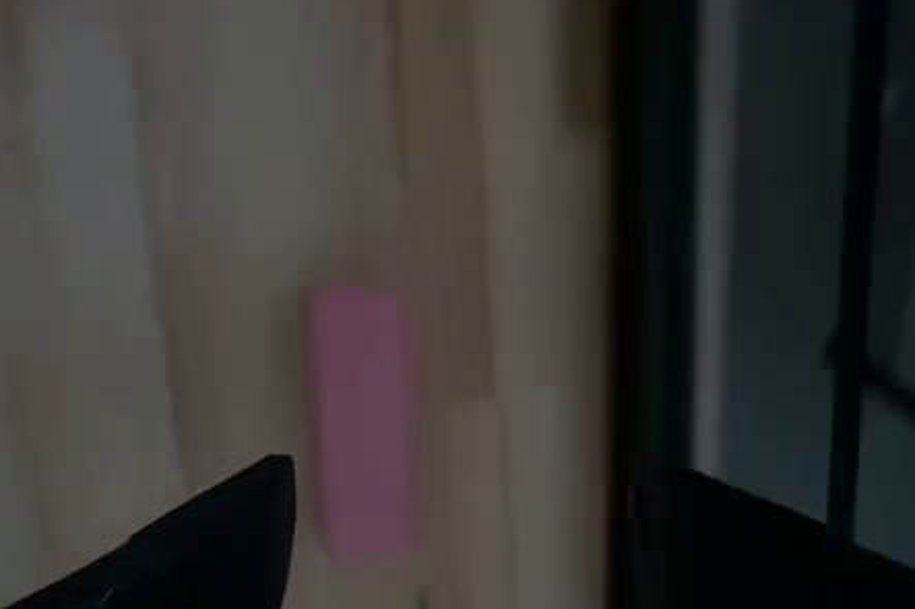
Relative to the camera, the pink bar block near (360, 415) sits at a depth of 173 millimetres.
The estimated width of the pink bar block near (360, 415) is 25 millimetres.
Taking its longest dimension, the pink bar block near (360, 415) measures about 72 millimetres.
